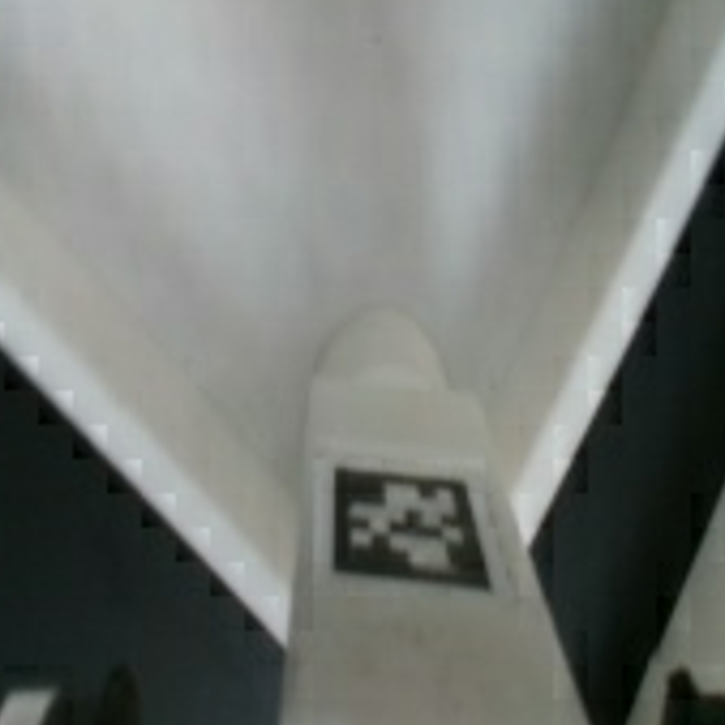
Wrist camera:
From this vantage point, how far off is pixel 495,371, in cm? 15.8 cm
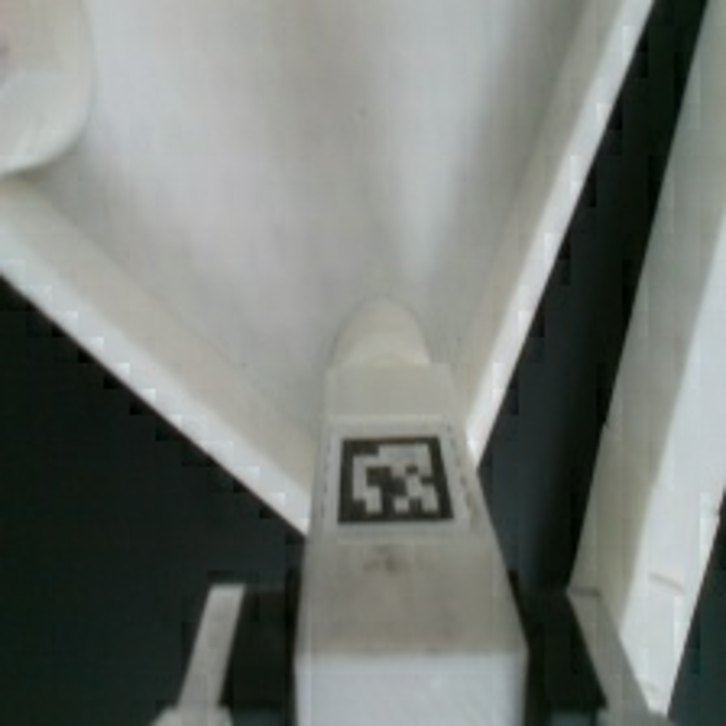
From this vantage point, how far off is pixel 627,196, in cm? 16.4 cm
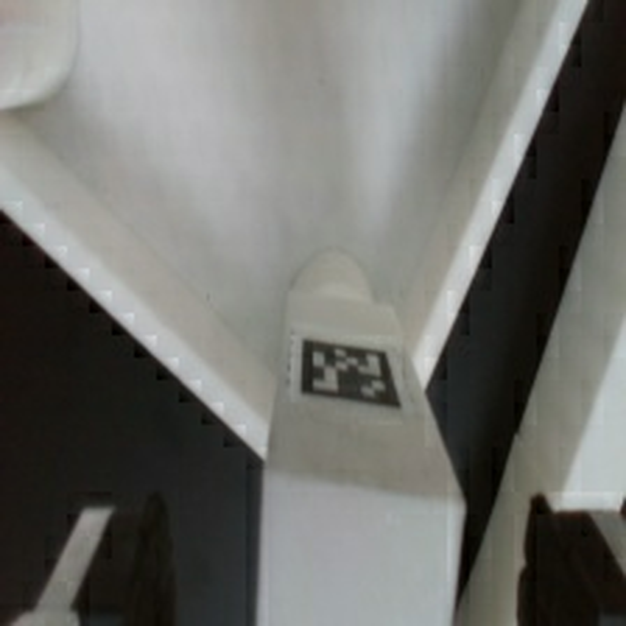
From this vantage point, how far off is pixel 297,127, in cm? 15.1 cm
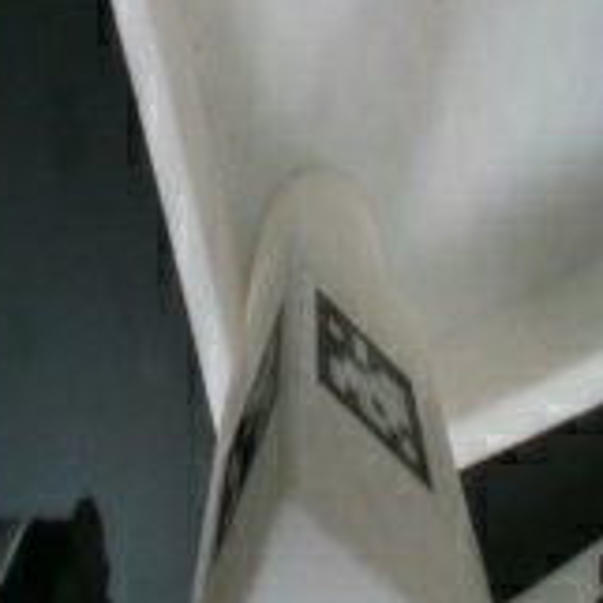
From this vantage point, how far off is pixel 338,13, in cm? 14.2 cm
